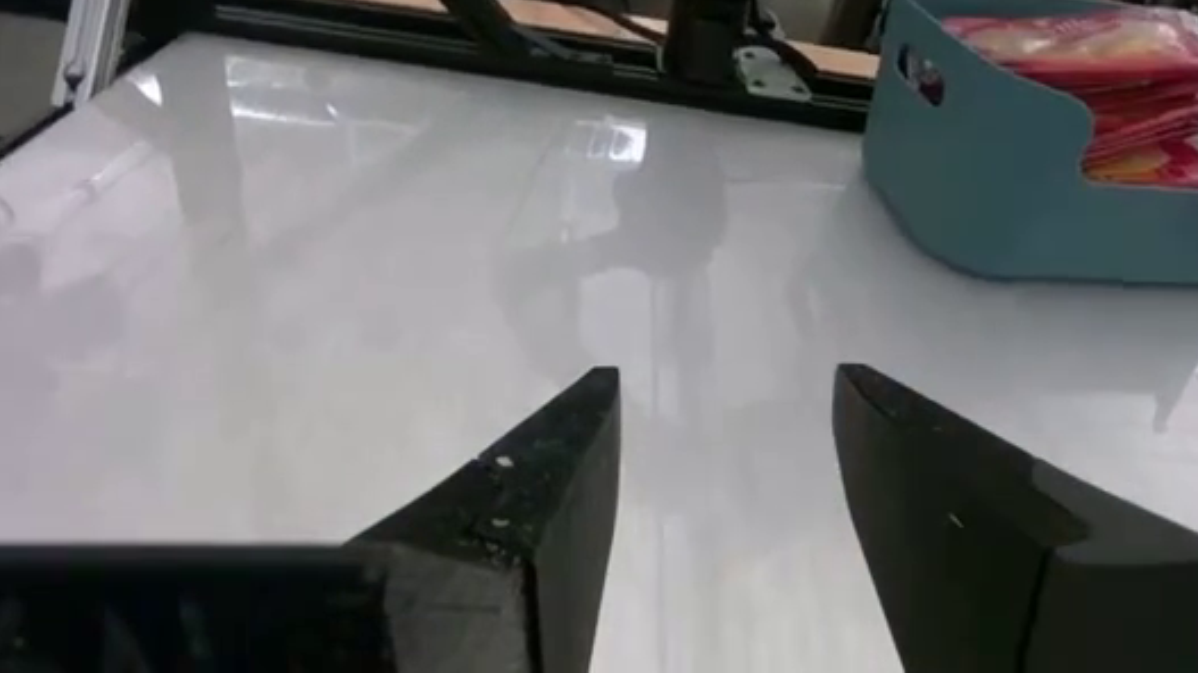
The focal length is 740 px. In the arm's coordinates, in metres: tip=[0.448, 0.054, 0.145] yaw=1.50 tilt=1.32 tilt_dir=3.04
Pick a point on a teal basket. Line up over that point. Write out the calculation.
Teal basket: pixel (971, 158)
Going straight down, the gripper lands: below the image
Gap right in the image ≈ 0.163 m
Gap up in the image ≈ 0.263 m
Image right, in the arm's axes = (cos(yaw), sin(yaw)) = (cos(1.50), sin(1.50)) = (0.071, 0.997)
Image up, in the arm's axes = (-sin(yaw), cos(yaw)) = (-0.997, 0.071)
Move = gap right × image right + gap up × image up = 0.163 × (0.071, 0.997) + 0.263 × (-0.997, 0.071) = (-0.251, 0.181) m
Goal = tip + move = (0.448, 0.054) + (-0.251, 0.181) = (0.197, 0.235) m
Distance to move = √((-0.251)² + 0.181²) = 0.309 m
Lined up to begin with (within 0.02 m)? 0.309 ≥ 0.02, so no
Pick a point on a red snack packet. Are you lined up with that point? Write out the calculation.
Red snack packet: pixel (1128, 44)
Going straight down, the gripper lands: below the image
Gap right in the image ≈ 0.255 m
Gap up in the image ≈ 0.322 m
Image right, in the arm's axes = (cos(yaw), sin(yaw)) = (cos(1.50), sin(1.50)) = (0.071, 0.997)
Image up, in the arm's axes = (-sin(yaw), cos(yaw)) = (-0.997, 0.071)
Move = gap right × image right + gap up × image up = 0.255 × (0.071, 0.997) + 0.322 × (-0.997, 0.071) = (-0.303, 0.277) m
Goal = tip + move = (0.448, 0.054) + (-0.303, 0.277) = (0.145, 0.331) m
Distance to move = √((-0.303)² + 0.277²) = 0.411 m
Lined up (within 0.02 m)? 0.411 ≥ 0.02, so no
